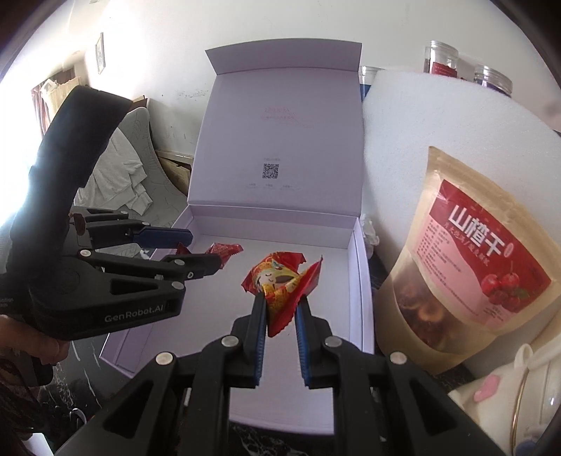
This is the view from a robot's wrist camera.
Where in the image can you see the box?
Answer:
x=363, y=287
